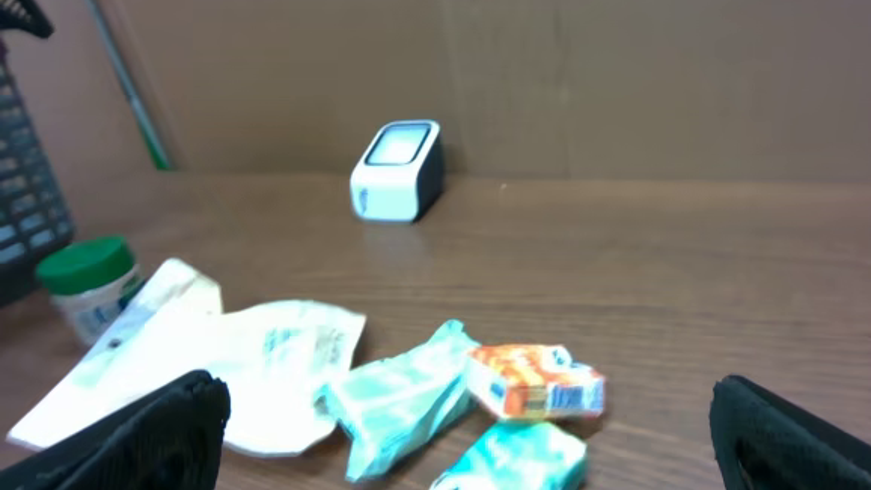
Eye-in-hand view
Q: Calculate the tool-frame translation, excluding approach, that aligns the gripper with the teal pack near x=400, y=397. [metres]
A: left: 0.050 and down: 0.156
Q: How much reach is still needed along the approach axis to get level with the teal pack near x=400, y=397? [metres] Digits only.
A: 0.159
